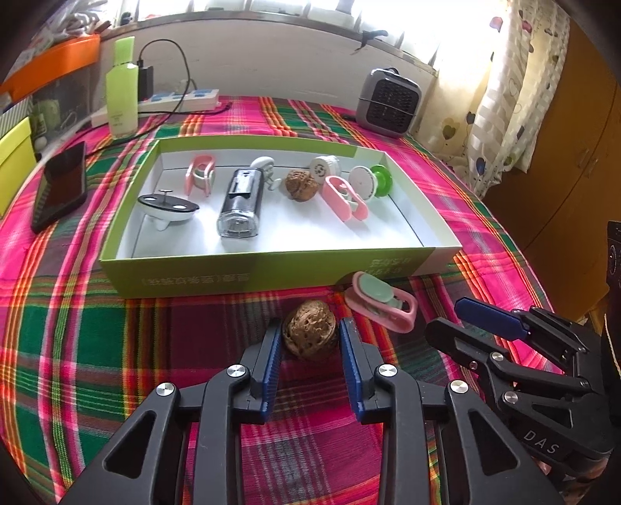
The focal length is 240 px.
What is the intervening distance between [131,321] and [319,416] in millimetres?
116

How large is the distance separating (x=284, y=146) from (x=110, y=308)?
0.203 metres

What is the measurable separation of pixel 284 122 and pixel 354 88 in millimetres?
361

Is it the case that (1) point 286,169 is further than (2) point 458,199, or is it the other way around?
(2) point 458,199

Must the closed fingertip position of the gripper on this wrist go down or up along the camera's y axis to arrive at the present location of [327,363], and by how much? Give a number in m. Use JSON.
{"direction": "down", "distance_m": 0.020}

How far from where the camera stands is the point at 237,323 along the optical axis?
4.96 inches

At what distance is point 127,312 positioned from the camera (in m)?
0.109

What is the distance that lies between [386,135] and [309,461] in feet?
1.673

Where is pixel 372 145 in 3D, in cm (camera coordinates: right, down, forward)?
(10.2, -19.5, 35.0)

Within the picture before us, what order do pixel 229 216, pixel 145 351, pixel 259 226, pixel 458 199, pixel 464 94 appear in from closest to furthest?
pixel 145 351 < pixel 229 216 < pixel 259 226 < pixel 458 199 < pixel 464 94

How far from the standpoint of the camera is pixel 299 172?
7.42 inches

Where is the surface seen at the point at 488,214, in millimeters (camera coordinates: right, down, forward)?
(311, -86, 326)

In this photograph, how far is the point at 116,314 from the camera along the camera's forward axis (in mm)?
106

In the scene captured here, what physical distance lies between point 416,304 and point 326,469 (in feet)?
0.359

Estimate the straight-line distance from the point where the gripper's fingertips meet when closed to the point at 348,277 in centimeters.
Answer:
4.1

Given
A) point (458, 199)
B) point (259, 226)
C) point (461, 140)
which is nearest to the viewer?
point (259, 226)

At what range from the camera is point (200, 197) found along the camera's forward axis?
177mm

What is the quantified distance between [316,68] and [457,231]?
53.0 centimetres

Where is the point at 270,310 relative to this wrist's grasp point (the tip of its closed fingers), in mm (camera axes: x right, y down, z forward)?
(-23, -8, 5)

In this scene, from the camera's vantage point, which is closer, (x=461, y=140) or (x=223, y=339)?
(x=223, y=339)

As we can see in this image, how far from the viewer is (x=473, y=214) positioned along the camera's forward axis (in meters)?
0.300

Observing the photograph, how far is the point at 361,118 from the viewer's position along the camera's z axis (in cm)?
39.3

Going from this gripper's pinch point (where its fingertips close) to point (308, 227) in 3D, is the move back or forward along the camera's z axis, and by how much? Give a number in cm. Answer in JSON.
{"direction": "forward", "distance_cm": 5.4}

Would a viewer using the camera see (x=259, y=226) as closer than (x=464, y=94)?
Yes

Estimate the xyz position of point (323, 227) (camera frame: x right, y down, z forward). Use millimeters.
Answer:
(11, -29, 190)

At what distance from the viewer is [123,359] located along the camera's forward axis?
92 mm

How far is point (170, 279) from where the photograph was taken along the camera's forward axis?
0.353 feet
